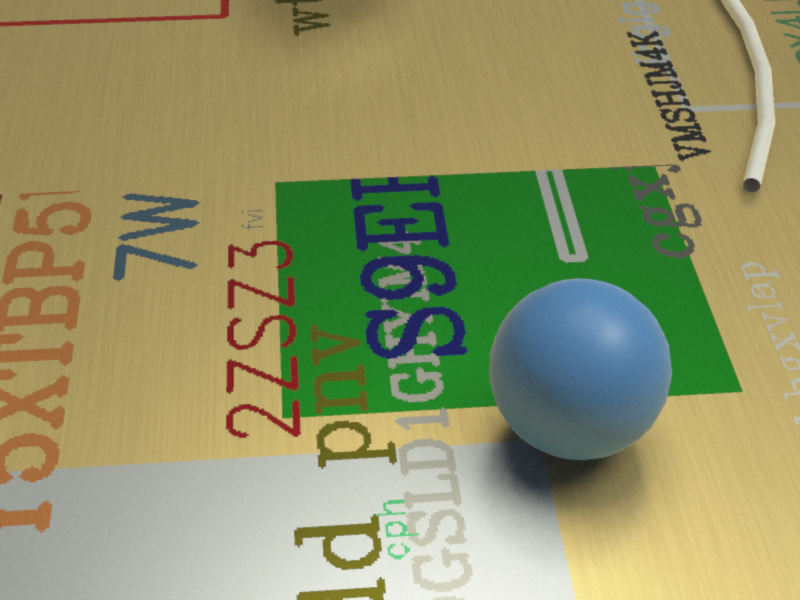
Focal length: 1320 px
- camera to the ball at (580,369) distance pls
(in millimetres) Reply in plain English.
- The ball at (580,369) appears at a camera distance of 291 mm.
- How far does the camera sit from the spot at pixel (628,326) (millimetres)? Reply in plain English.
- From the viewpoint of this photo, the spot at pixel (628,326) is 296 mm away.
- Guess how far the spot at pixel (678,382) is from the lens. (in millimetres) Reply in plain English.
- Along the camera's viewing axis, the spot at pixel (678,382) is 340 mm out.
- What depth does the camera see the spot at pixel (744,253) at (millimetres)? Reply in plain English.
- The distance from the camera to the spot at pixel (744,253) is 379 mm.
- How far away from the viewer does the spot at pixel (525,333) sit (millimetres)? Reply in plain English.
- The distance between the lens and the spot at pixel (525,333) is 299 mm.
- So how far away from us is the spot at pixel (584,435) in this picture (millimetres)? Reply in plain English.
- The spot at pixel (584,435) appears at a camera distance of 297 mm.
- Work out how far the ball at (580,369) is from the spot at pixel (203,538). (in millimetres) Reply in plain English.
- From the ball at (580,369) to the spot at pixel (203,538) it is 94 mm.
- From the camera's point of view, is the spot at pixel (564,421) more than 600 mm away?
- no
